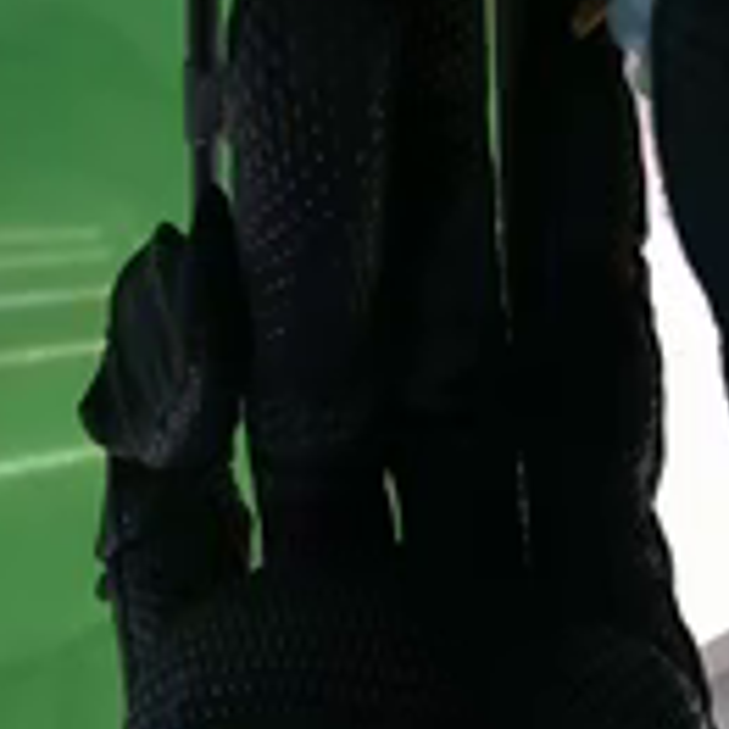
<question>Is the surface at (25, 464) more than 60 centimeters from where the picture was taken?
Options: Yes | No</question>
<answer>Yes</answer>
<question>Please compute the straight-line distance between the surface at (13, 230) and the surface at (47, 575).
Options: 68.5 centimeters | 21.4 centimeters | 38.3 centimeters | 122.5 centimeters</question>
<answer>38.3 centimeters</answer>
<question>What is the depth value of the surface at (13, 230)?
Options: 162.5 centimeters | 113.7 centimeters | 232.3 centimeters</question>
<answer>113.7 centimeters</answer>
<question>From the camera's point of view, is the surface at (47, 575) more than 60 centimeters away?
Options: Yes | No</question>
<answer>Yes</answer>
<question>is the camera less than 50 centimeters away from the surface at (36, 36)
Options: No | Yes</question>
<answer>No</answer>
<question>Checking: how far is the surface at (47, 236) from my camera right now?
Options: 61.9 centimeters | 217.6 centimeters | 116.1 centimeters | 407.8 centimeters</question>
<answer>116.1 centimeters</answer>
